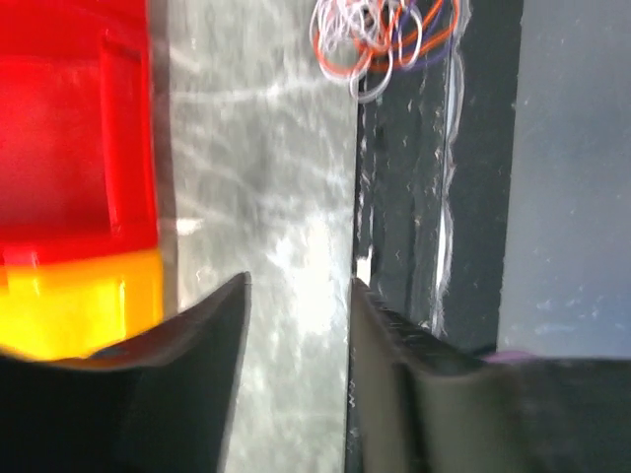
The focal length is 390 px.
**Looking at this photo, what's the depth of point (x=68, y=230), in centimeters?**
about 21.5cm

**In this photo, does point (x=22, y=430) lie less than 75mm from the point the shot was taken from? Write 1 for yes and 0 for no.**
1

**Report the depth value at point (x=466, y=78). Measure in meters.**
about 0.270m

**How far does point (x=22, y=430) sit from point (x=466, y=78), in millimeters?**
about 300mm

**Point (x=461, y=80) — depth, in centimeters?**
about 26.9cm

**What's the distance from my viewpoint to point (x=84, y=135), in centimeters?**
about 23.1cm

